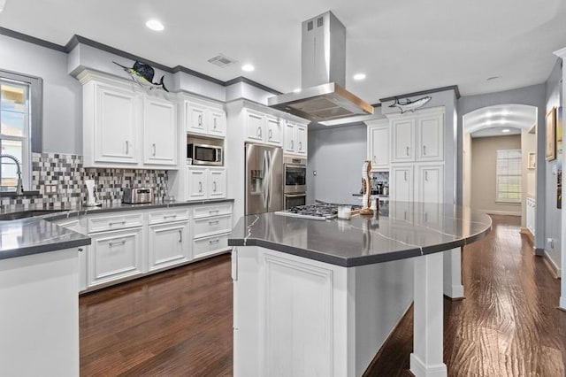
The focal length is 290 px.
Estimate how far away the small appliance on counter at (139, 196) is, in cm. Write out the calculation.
Endpoints: (122, 196), (152, 195)
Physical span: about 37.5 cm
Span in the image = sqrt((152 - 122)^2 + (196 - 195)^2) = 30 px
Distance from the camera = focal length * physical span / span in the image = 290 * 37.5 / 30 = 362.5 cm
